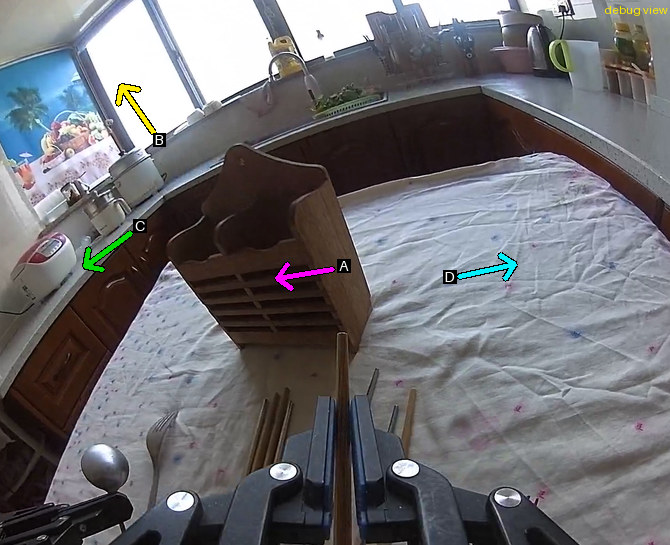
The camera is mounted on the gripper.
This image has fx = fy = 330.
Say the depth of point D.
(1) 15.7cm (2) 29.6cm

(2)

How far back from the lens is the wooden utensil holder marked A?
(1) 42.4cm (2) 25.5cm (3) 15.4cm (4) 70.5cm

(2)

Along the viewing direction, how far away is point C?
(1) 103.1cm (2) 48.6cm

(1)

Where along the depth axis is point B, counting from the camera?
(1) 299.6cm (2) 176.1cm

(2)

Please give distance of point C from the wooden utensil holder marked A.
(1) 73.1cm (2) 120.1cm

(2)

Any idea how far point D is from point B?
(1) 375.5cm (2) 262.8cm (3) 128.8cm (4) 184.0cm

(2)

